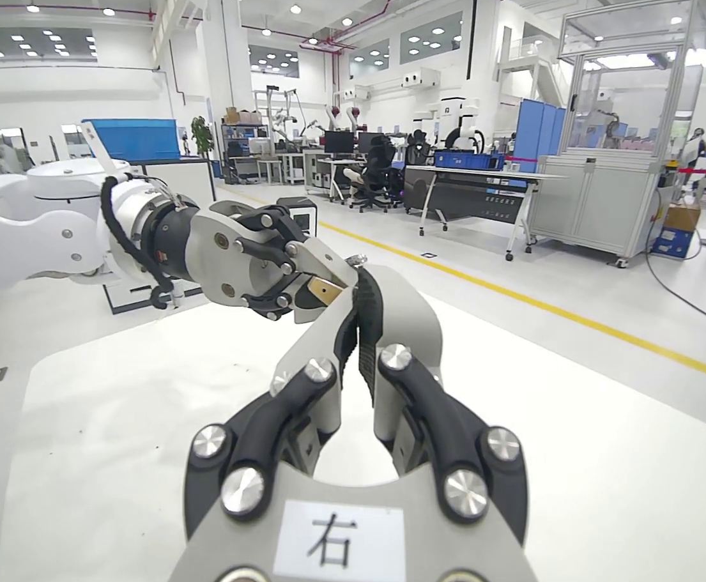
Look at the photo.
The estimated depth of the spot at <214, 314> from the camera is 53.6 centimetres.
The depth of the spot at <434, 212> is 451.1 centimetres.
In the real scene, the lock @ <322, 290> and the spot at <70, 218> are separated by 20.1 centimetres, point to point.
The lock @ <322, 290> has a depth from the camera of 20.5 centimetres.
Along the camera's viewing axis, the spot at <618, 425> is 31.1 centimetres out.
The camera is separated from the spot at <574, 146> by 286.0 centimetres.
